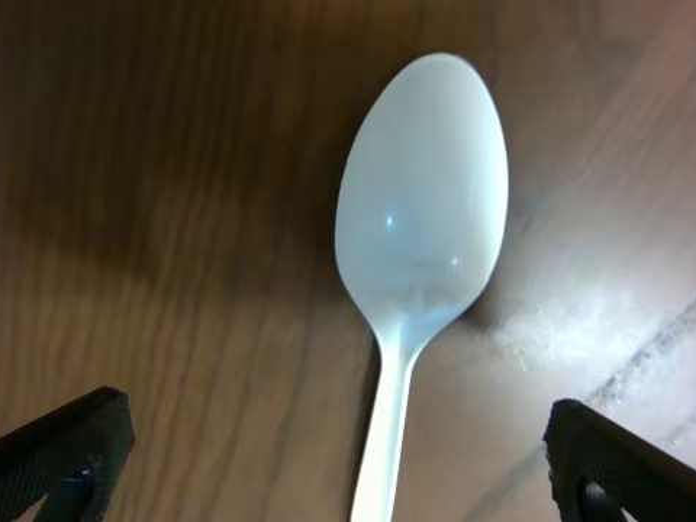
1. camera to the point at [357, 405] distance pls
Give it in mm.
128 millimetres
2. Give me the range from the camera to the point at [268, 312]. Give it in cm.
12.0 centimetres
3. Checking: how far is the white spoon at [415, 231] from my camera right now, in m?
0.106 metres
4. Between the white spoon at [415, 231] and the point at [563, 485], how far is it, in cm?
5.8 centimetres
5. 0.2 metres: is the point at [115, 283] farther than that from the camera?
No
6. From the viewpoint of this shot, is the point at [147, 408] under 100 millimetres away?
No
